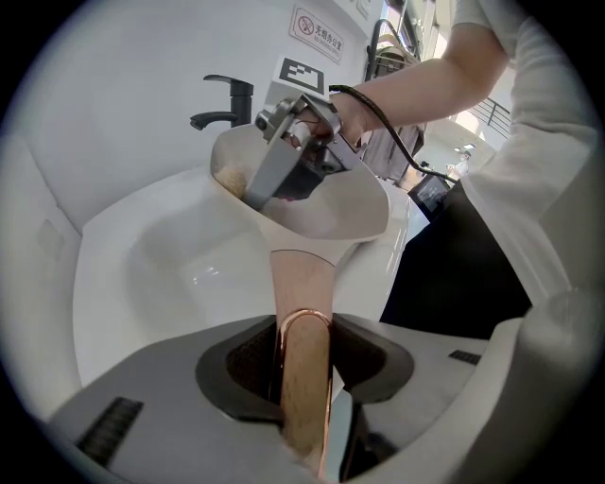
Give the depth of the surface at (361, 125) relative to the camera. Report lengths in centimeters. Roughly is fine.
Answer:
approximately 16 centimeters
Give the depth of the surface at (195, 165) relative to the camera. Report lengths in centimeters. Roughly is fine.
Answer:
approximately 26 centimeters
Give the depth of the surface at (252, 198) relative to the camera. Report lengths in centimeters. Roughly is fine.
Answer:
approximately 14 centimeters
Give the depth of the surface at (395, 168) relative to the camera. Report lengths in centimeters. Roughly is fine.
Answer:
approximately 69 centimeters
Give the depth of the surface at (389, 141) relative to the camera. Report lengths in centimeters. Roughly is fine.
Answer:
approximately 62 centimeters
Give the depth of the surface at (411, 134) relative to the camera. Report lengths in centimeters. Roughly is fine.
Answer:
approximately 53 centimeters
